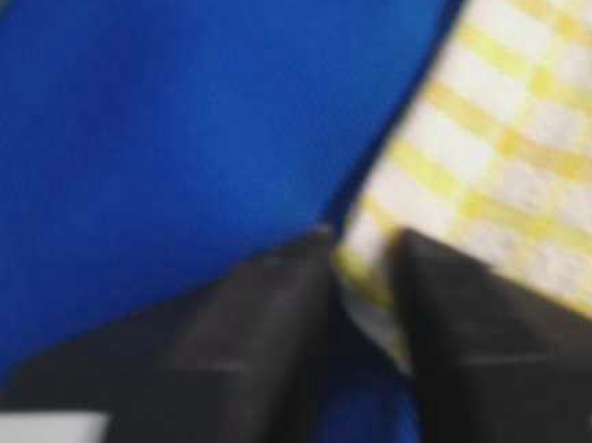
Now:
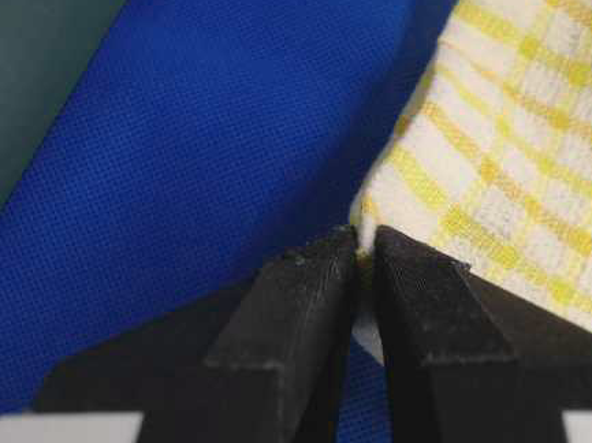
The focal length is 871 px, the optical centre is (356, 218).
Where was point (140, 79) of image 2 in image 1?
out of view
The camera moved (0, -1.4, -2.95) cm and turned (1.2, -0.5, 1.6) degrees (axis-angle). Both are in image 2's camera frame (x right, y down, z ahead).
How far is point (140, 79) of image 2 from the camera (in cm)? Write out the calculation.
Same point in image 1: out of view, so can't triangulate
Depth by eye ≈ 20.9 cm
